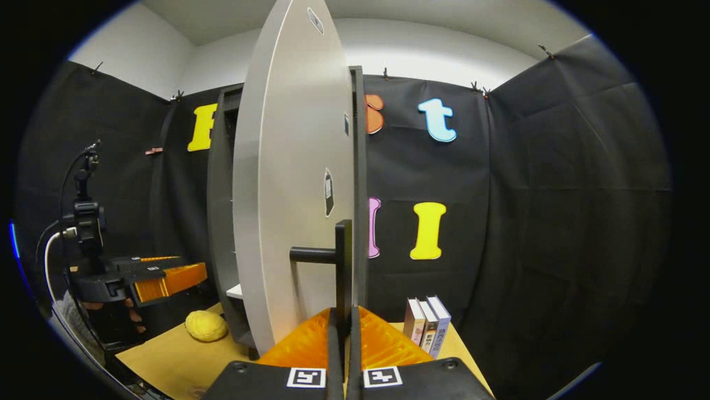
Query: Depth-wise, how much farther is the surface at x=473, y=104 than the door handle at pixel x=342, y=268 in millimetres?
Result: 790
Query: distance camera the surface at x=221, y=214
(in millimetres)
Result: 461
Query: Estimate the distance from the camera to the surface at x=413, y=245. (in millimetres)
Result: 890
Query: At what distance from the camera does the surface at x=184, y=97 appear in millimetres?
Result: 831
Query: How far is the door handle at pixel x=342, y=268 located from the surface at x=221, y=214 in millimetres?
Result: 468
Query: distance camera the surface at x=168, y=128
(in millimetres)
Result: 822
